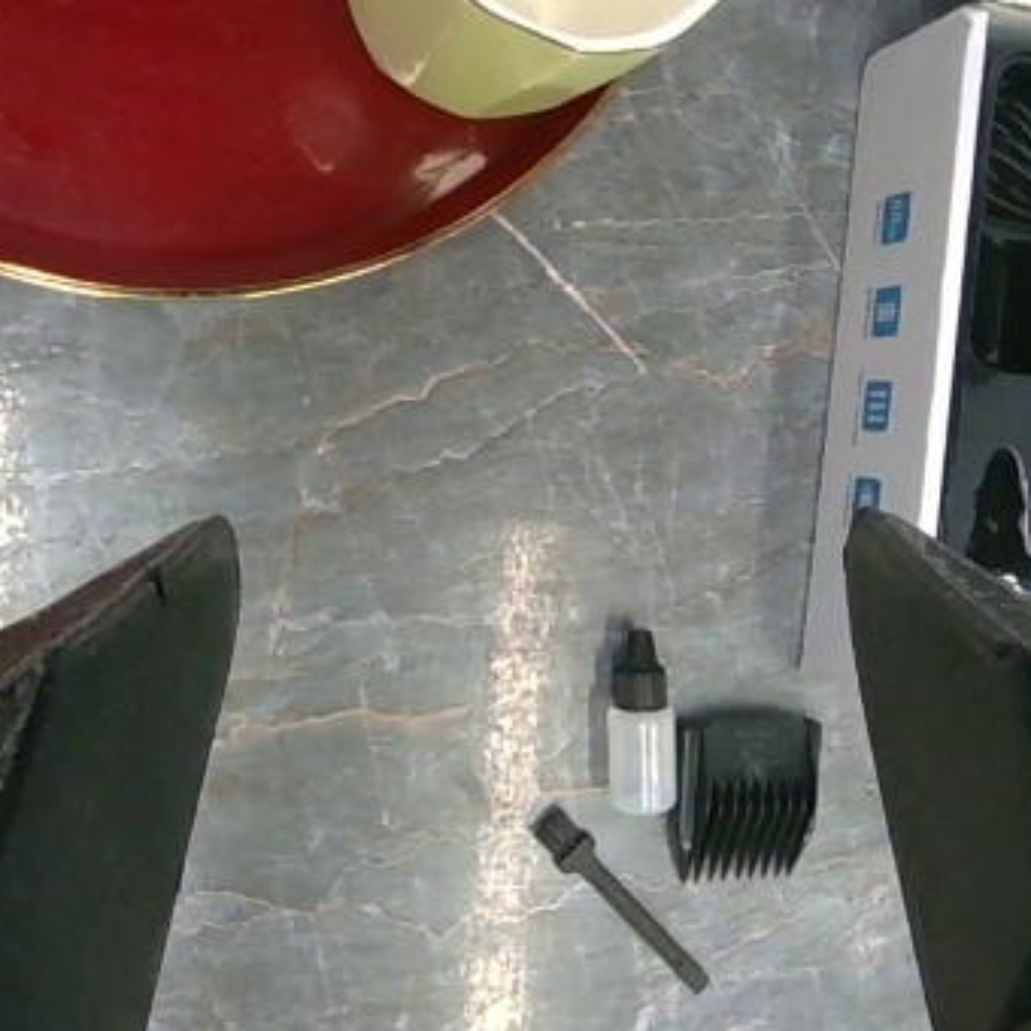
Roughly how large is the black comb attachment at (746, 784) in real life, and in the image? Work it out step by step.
Physical size ≈ 5.5 cm
Edges: (741, 878), (751, 711)
Size in the image = sqrt((751 - 741)^2 + (878 - 711)^2) = 167 px
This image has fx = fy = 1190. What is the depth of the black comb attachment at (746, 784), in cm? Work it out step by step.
Depth = focal length * physical size / size in the image = 1190 * 5.5 / 167 = 39.2 cm
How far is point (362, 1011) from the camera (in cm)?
34.8
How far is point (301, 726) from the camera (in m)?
0.342
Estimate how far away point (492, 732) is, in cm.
35.9
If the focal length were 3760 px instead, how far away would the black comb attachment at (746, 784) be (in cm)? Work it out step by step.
Depth = focal length * physical size / size in the image = 3760 * 5.5 / 167 = 123.8 cm
